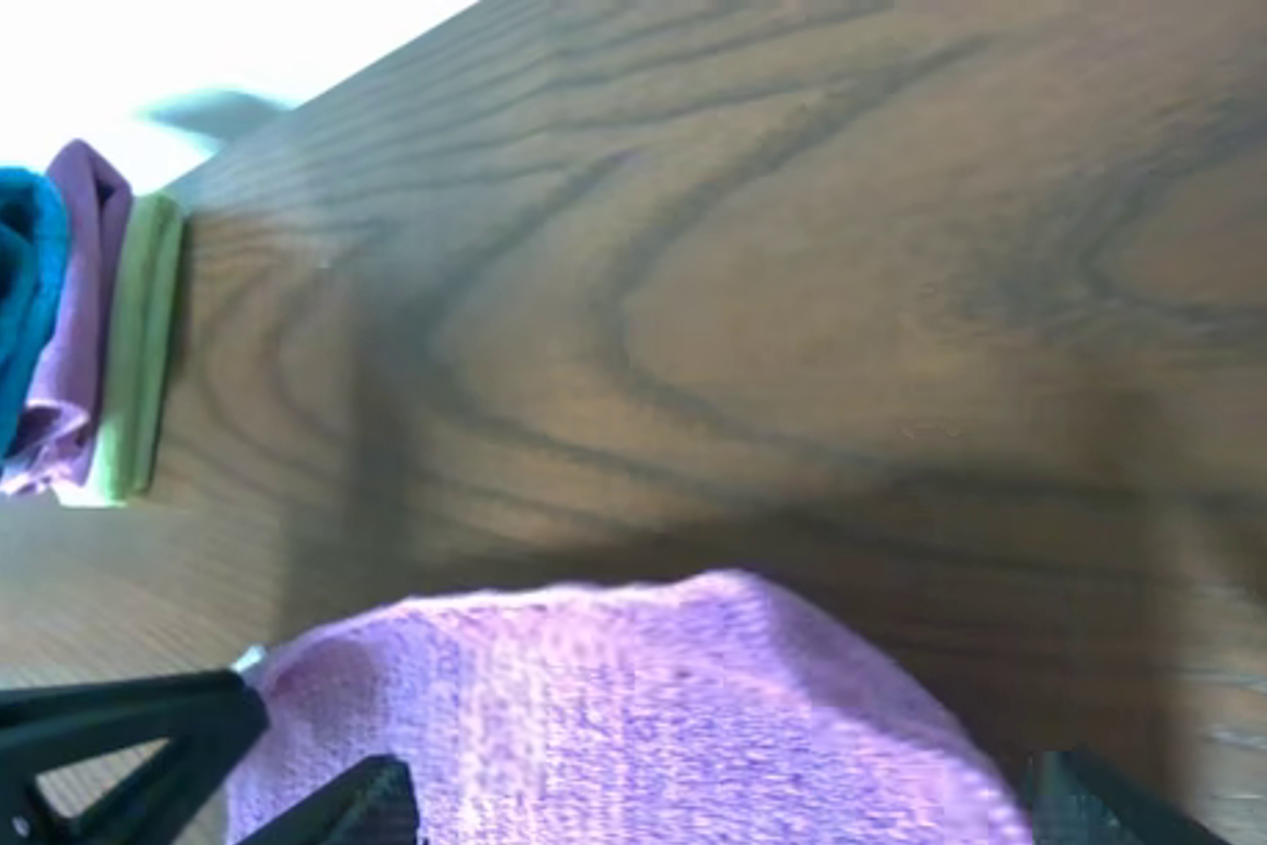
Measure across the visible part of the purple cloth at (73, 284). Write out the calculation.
Actual span ~ 16.3 cm
Opposite edges: (41, 489), (95, 151)
Span in the image = sqrt((95 - 41)**2 + (489 - 151)**2) = 342 px
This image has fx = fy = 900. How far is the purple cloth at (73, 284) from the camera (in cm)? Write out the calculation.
Distance from the camera = focal length * actual span / span in the image = 900 * 16.3 / 342 = 42.9 cm
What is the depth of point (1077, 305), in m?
0.137
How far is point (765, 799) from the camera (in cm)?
16.4
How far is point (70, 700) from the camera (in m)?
0.247
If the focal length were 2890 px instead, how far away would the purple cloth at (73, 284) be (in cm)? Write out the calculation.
Distance from the camera = focal length * actual span / span in the image = 2890 * 16.3 / 342 = 137.7 cm
